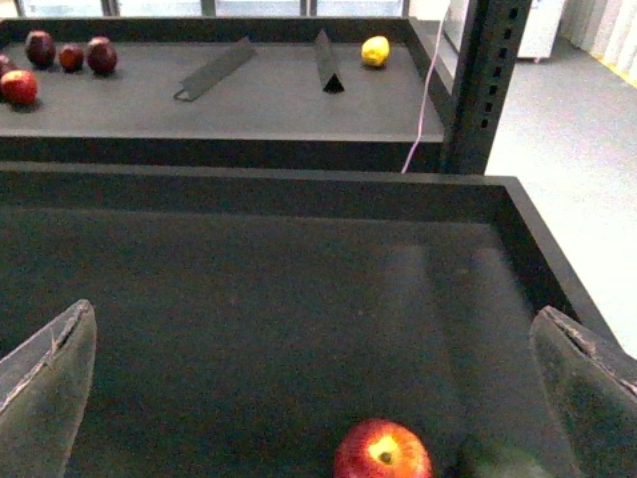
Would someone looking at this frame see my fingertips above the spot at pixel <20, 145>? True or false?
False.

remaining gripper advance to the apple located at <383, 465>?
Something like 18.8 cm.

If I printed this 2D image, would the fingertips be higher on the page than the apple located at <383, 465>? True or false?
True.

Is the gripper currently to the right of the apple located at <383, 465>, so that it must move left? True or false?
false

